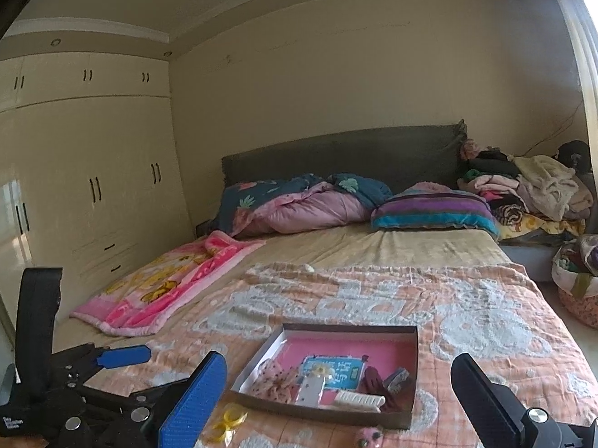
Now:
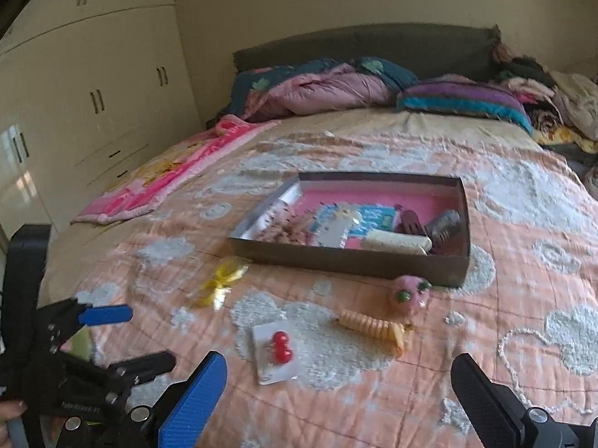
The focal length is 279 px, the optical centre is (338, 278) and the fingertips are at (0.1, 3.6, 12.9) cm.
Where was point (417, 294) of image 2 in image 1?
[372, 441]
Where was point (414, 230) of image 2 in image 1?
[375, 384]
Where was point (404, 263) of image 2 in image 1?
[364, 416]
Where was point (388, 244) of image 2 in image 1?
[352, 404]
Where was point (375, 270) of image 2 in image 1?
[343, 420]
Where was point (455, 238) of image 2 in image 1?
[406, 389]
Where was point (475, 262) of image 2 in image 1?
[422, 406]
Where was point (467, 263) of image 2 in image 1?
[413, 411]
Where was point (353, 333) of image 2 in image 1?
out of view
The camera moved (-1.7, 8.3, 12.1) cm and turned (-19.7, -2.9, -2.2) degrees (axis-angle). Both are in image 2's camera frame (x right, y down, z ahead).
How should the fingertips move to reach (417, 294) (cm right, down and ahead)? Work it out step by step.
In image 1: (372, 441)
Lens distortion: noticeable, but triangulation still works here
With the camera's turn undone = (372, 441) rotated by (19.7, 2.9, 2.2) degrees = (378, 332)
Parallax in x = 378 - 417 = -39 px
Pixels from centre = 378 - 338 = 40 px
Depth = (focal length × move right - pixels from centre × move ahead) / parallax = (279 × (-1.7) - 40 × 12.1) / (-39) = (-474.3 - 484) / (-39) = -958.3 / (-39) = 24.6 cm
Right of the camera ≈ 7.1 cm
Down from the camera ≈ 1.5 cm
Offset = (right, down, depth) - fingertips = (7.1, 1.5, 24.6) - (0.1, 3.6, 12.9) = (7.0, -2.1, 11.7) cm
Between the fingers? no
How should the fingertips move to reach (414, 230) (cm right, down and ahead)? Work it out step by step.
In image 1: (375, 384)
Lens distortion: too large to triangulate
Estimated depth ≈ 34.7 cm
Right of the camera ≈ 9.8 cm
Down from the camera ≈ -6.3 cm
Offset = (right, down, depth) - fingertips = (9.8, -6.3, 34.7) - (0.1, 3.6, 12.9) = (9.7, -9.9, 21.8) cm
Between the fingers? no
